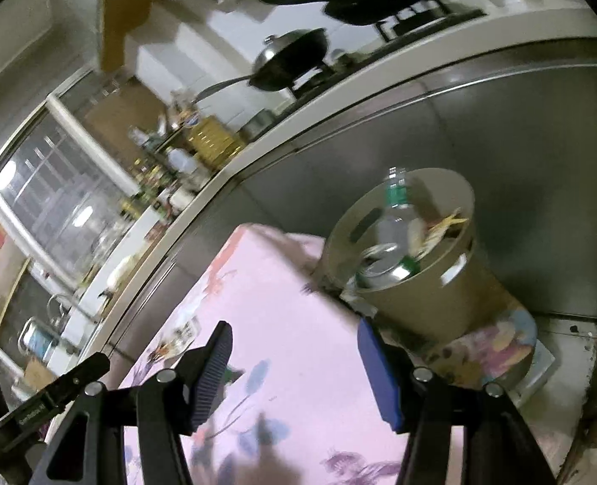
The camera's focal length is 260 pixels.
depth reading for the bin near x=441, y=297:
252 mm
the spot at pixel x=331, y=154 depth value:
560 mm
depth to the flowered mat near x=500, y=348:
264 mm
